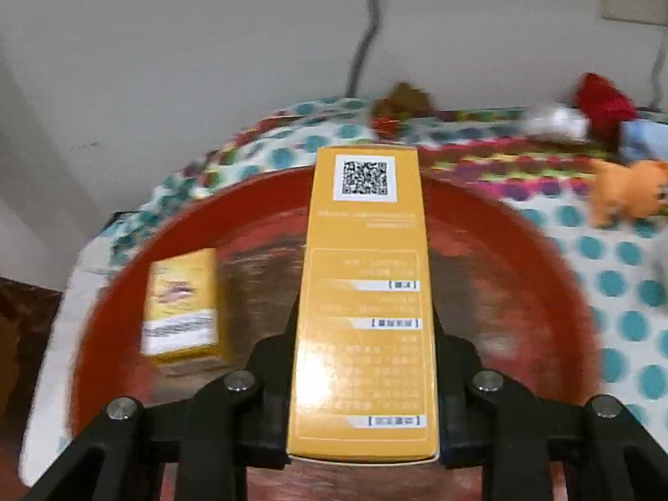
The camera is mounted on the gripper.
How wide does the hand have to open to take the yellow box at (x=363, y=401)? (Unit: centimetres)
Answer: About 3.0 cm, judging by the image.
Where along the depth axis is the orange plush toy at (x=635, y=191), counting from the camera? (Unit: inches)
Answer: About 10.0 in from the camera.
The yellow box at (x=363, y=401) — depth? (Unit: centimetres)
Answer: Roughly 7.4 cm from the viewpoint.
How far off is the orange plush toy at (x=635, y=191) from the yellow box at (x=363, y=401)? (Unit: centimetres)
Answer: It comes to 27.9 cm.
